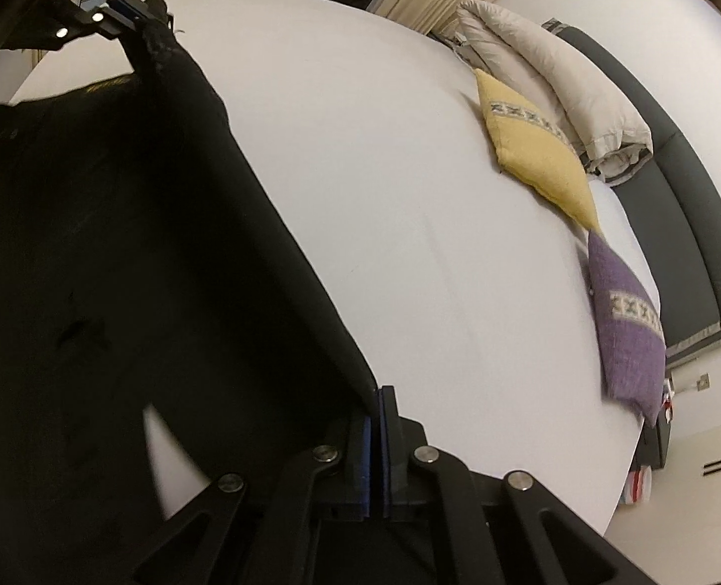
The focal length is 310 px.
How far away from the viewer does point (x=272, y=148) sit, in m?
around 0.30 m
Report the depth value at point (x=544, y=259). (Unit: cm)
around 51 cm
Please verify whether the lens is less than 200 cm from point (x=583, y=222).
yes
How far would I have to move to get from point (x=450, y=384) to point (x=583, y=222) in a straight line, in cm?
around 68 cm
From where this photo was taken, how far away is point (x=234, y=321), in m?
around 0.18 m
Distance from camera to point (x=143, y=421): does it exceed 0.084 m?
yes
